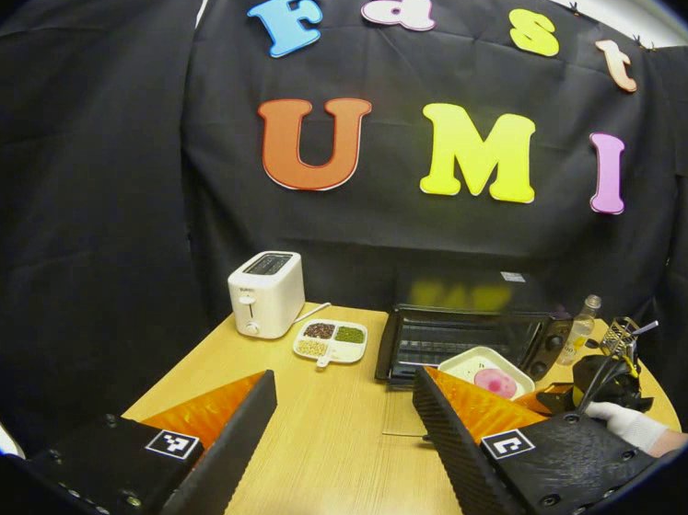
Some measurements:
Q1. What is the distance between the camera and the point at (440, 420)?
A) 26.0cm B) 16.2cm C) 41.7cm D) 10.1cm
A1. D

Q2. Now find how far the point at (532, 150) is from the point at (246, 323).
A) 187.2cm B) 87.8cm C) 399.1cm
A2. B

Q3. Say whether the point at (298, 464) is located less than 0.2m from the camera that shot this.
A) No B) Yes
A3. A

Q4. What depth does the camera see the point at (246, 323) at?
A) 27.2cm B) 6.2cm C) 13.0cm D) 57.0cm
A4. D

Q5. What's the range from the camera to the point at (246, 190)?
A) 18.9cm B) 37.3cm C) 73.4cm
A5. C

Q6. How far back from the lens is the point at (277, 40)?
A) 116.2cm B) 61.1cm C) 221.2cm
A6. B

